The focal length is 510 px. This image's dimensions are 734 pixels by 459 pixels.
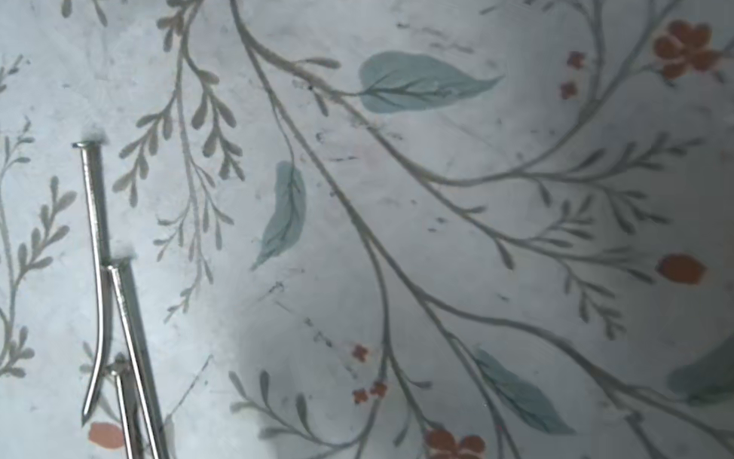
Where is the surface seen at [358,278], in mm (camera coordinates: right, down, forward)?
(-4, 11, 134)

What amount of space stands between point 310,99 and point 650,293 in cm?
9.1

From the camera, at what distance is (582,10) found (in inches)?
5.29

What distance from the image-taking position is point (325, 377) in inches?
5.34

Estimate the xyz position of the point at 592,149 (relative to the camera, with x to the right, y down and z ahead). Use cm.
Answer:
(5.0, -1.8, 13.8)

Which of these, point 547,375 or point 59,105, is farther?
point 547,375

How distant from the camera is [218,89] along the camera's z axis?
124mm

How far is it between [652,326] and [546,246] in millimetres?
30

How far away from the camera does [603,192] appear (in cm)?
14.0

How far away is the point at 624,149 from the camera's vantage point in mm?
139

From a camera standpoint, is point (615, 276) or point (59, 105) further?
point (615, 276)

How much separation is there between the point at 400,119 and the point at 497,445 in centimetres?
8.0

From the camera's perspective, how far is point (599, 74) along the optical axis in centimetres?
13.7

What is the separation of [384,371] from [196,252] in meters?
0.056

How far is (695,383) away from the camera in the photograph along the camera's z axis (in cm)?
14.8

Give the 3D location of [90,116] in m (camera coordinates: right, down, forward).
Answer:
(-0.072, -0.028, 0.119)

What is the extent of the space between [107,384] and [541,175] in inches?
4.80

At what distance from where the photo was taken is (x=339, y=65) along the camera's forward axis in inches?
5.02

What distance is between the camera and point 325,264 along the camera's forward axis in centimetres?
13.3

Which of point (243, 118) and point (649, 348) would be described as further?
point (649, 348)

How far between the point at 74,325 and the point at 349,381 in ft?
0.247
